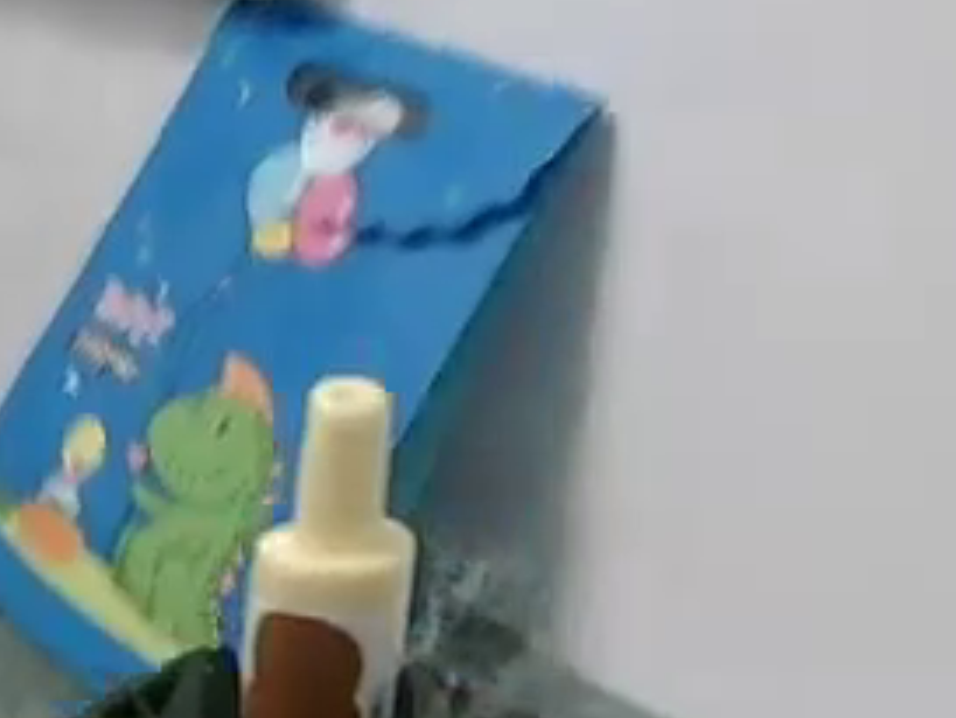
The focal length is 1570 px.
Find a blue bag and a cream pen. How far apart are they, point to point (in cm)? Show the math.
Blue bag: pixel (281, 359), depth ≈ 53.7 cm
Cream pen: pixel (327, 516), depth ≈ 11.7 cm
Difference across the image ≈ 4.6 cm
Depth difference = 53.7 - 11.7 = 42.0 cm
Total distance = sqrt(difference across the image^2 + depth difference^2) = sqrt(4.6^2 + 42.0^2) = 42.3 cm
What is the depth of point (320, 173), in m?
0.570
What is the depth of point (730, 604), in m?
0.534
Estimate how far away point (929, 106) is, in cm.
46.3
